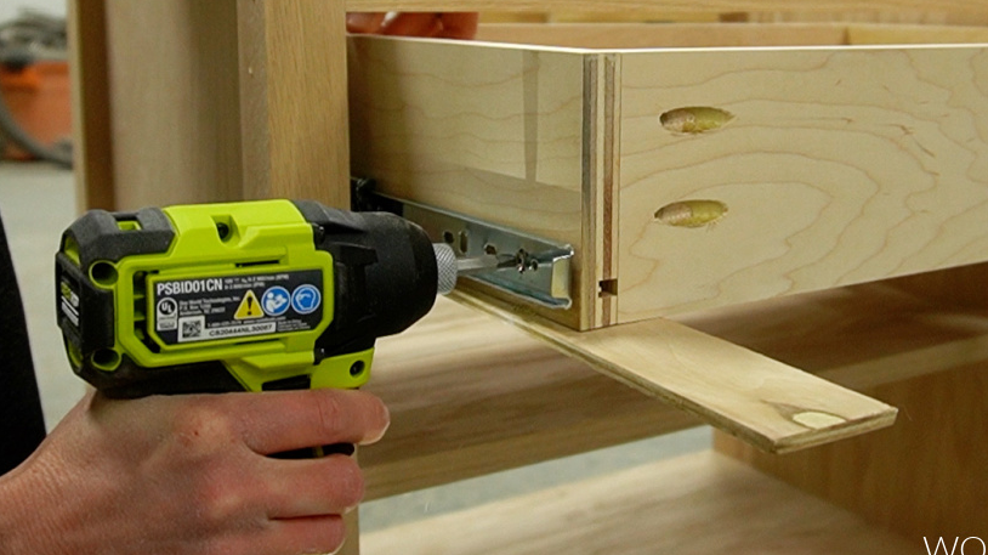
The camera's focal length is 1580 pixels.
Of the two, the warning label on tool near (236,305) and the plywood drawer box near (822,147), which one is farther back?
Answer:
plywood drawer box
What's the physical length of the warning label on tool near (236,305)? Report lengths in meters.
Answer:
0.070
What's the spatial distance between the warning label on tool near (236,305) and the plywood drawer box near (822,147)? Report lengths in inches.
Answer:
11.1
